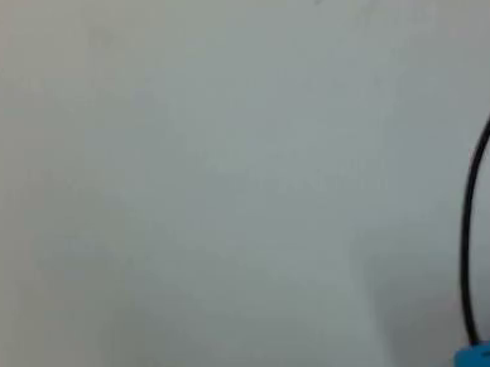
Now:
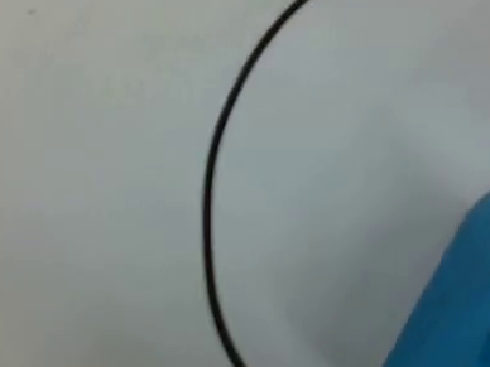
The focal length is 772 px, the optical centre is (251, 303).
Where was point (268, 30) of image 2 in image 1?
out of view
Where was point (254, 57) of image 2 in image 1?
out of view
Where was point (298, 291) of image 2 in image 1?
out of view
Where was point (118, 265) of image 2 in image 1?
[385, 246]
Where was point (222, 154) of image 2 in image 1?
out of view
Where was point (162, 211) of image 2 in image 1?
[432, 198]
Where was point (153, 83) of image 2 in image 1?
[433, 72]
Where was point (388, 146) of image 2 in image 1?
out of view
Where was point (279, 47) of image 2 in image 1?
out of view
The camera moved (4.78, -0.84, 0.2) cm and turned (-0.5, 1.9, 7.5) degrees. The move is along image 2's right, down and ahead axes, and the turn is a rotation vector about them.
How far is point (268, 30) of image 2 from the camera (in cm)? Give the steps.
Same point in image 1: out of view, so can't triangulate
Depth by eye ≈ 17.2 cm
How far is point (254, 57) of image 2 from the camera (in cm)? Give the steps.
Same point in image 1: out of view, so can't triangulate
Depth by eye ≈ 16.9 cm
